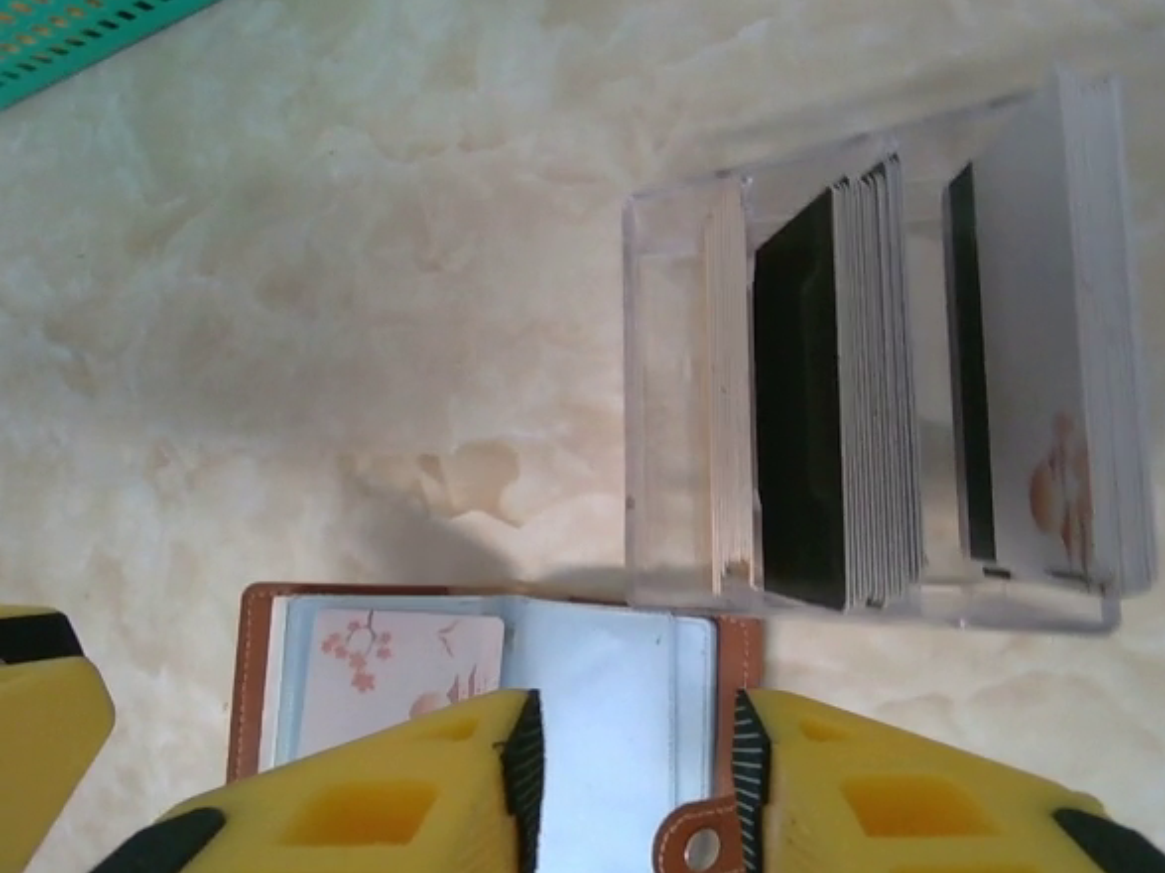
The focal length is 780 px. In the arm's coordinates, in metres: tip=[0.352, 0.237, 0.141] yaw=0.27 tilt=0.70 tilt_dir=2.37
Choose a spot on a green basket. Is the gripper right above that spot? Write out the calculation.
Green basket: pixel (76, 6)
Where the gripper would land: (825, 622)
Offset right in the picture ≈ -0.276 m
Offset up in the picture ≈ 0.233 m
Picture right, in the arm's axes = (cos(yaw), sin(yaw)) = (cos(0.27), sin(0.27)) = (0.964, 0.267)
Picture up, in the arm's axes = (-sin(yaw), cos(yaw)) = (-0.267, 0.964)
Move = offset right × picture right + offset up × picture up = -0.276 × (0.964, 0.267) + 0.233 × (-0.267, 0.964) = (-0.328, 0.151) m
New position = tip + move = (0.352, 0.237) + (-0.328, 0.151) = (0.024, 0.388) m
Length of the move = √((-0.328)² + 0.151²) = 0.361 m
Lined up (within 0.02 m)? 0.361 ≥ 0.02, so no
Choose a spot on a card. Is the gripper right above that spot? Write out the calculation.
Card: pixel (386, 667)
Where the gripper would land: (825, 622)
Offset right in the picture ≈ -0.120 m
Offset up in the picture ≈ -0.013 m
Picture right, in the arm's axes = (cos(yaw), sin(yaw)) = (cos(0.27), sin(0.27)) = (0.964, 0.267)
Picture up, in the arm's axes = (-sin(yaw), cos(yaw)) = (-0.267, 0.964)
Move = offset right × picture right + offset up × picture up = -0.120 × (0.964, 0.267) + (-0.013) × (-0.267, 0.964) = (-0.112, -0.045) m
New position = tip + move = (0.352, 0.237) + (-0.112, -0.045) = (0.240, 0.192) m
Length of the move = √((-0.112)² + (-0.045)²) = 0.121 m
Lined up (within 0.02 m)? 0.121 ≥ 0.02, so no
